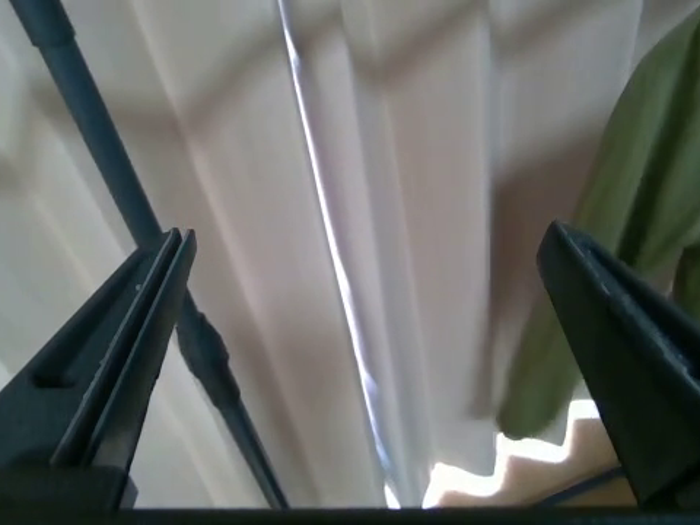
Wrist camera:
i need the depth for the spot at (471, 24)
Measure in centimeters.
About 45.4 cm from the camera.
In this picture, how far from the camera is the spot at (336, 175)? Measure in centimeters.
46.9 cm from the camera.
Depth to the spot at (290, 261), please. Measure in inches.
It's 21.3 in away.
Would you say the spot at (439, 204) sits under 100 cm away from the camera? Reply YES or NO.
YES
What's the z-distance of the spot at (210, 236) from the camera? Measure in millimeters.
I'd estimate 520 mm.
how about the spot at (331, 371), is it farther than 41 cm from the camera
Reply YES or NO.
YES
